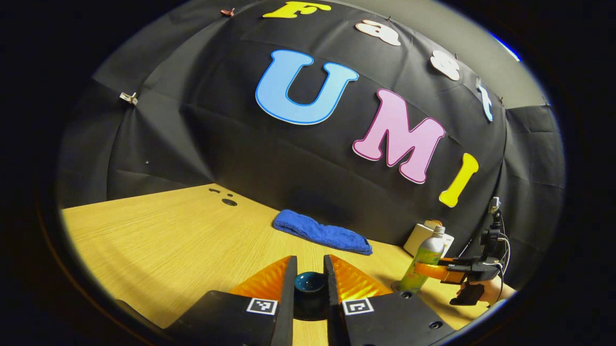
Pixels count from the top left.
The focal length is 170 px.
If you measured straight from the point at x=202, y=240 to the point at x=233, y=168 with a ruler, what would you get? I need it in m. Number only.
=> 0.436
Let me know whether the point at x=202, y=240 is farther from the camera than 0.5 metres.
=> Nope
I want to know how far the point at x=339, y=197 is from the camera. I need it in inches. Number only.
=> 25.8
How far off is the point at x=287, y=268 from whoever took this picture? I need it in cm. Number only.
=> 10.7
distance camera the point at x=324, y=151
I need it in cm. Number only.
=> 63.1
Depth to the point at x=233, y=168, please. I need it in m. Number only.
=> 0.656
